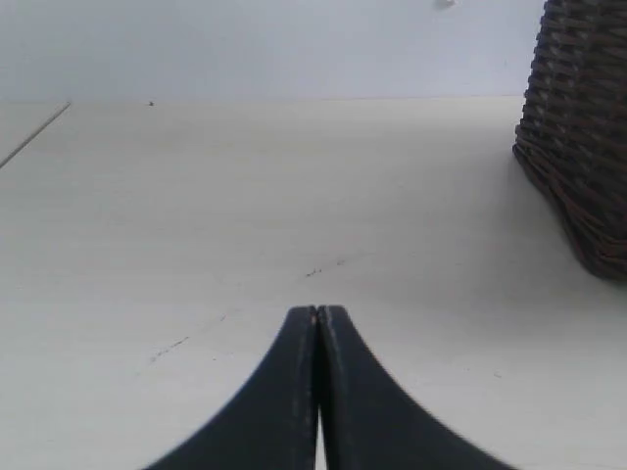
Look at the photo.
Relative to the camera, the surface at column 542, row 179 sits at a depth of 38.9 centimetres.
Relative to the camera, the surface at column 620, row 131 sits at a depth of 29.1 centimetres.
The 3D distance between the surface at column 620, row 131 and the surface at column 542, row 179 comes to 10.0 centimetres.
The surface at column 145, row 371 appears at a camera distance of 25.9 centimetres.
